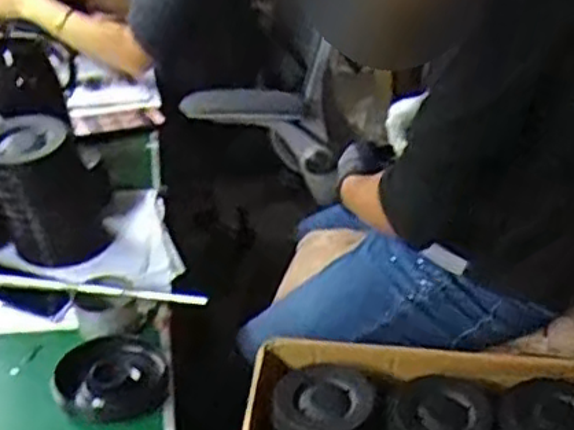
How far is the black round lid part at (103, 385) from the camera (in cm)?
87.7
